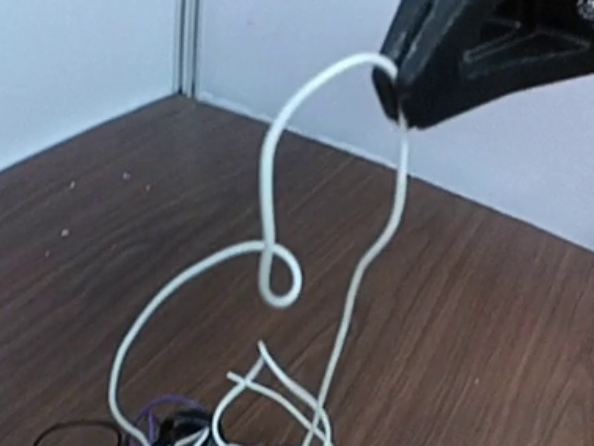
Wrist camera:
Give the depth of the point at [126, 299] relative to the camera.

15.5 inches.

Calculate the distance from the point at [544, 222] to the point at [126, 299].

19.3 inches.

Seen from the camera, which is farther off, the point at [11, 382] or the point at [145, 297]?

The point at [145, 297].

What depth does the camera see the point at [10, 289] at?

15.3 inches.

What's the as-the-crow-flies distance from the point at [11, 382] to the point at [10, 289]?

3.9 inches.

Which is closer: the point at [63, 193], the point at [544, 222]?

The point at [63, 193].

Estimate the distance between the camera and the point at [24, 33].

20.8 inches.

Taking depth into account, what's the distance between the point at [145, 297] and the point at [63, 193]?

7.4 inches.

